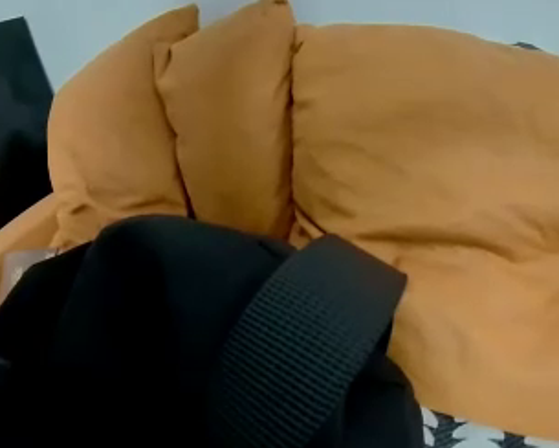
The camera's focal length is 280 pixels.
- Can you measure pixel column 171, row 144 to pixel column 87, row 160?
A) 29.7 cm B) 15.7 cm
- B
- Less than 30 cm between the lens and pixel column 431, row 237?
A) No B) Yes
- B
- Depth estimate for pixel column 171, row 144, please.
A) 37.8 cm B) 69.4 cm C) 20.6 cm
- A
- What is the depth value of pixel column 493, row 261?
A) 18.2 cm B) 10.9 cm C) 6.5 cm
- A
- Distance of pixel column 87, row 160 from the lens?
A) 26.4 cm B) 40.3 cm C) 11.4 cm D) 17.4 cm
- B
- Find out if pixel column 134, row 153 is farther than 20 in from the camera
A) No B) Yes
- A
